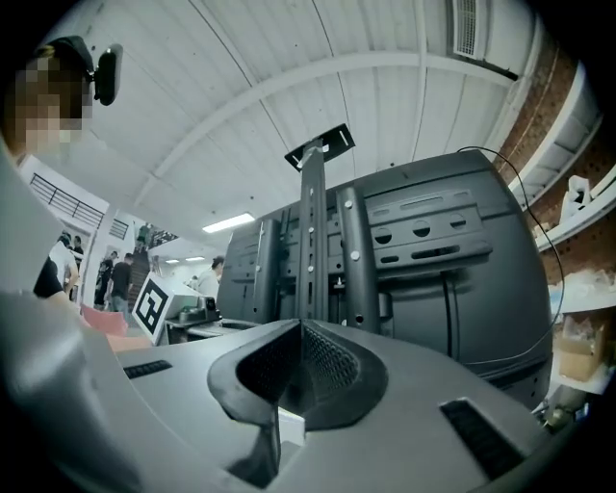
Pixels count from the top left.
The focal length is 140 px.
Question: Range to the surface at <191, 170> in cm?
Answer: 162.3 centimeters

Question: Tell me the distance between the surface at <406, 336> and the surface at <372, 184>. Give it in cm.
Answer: 41.3 centimeters

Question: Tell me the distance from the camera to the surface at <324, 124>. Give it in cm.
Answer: 123.0 centimeters

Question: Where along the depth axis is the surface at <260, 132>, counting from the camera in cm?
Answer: 129.4 centimeters

